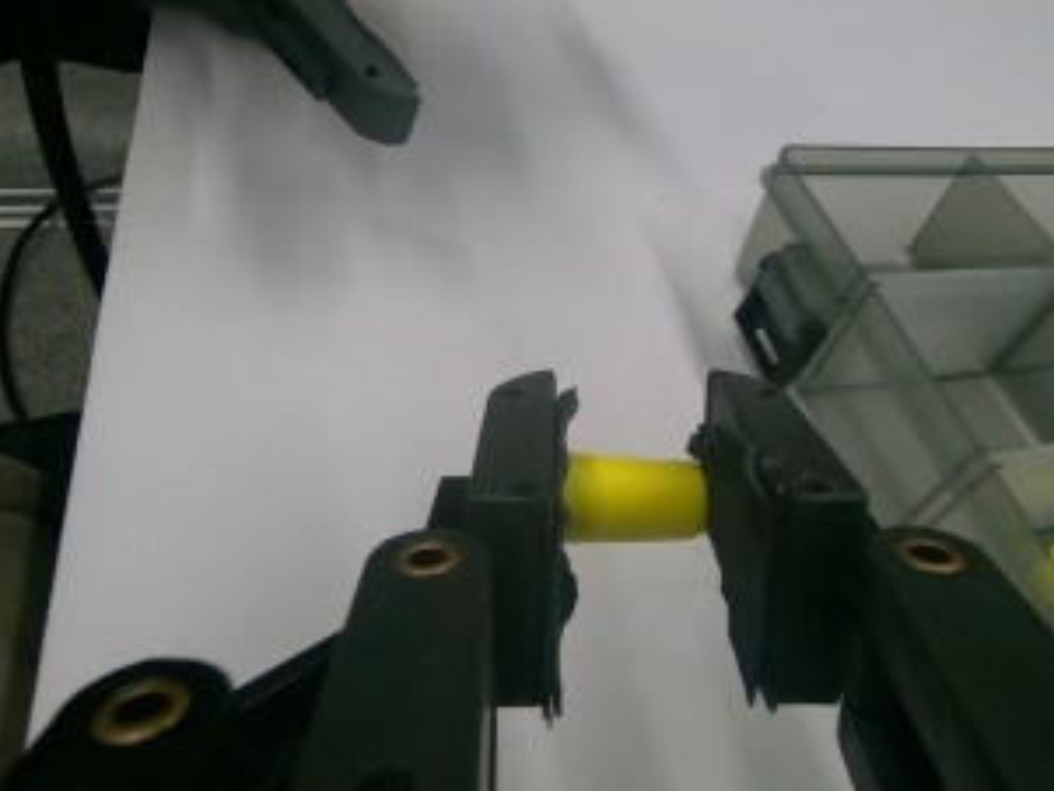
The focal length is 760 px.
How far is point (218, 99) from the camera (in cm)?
24.3
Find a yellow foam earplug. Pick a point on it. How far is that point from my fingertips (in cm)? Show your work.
Where the fingertips would meet: at (625, 443), depth ≈ 11.2 cm
Yellow foam earplug: at (635, 498), depth ≈ 9.9 cm
Forward = object depth - fingertip depth = 9.9 - 11.2 = -1.3 cm
Right of the fingertips ≈ 0.0 cm
Down from the fingertips ≈ 0.6 cm
Distance = √(forward² + right² + down²) = √((-1.3)² + 0.0² + 0.6²) = 1.4 cm
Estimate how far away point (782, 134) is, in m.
0.285
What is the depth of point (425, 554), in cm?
7.2
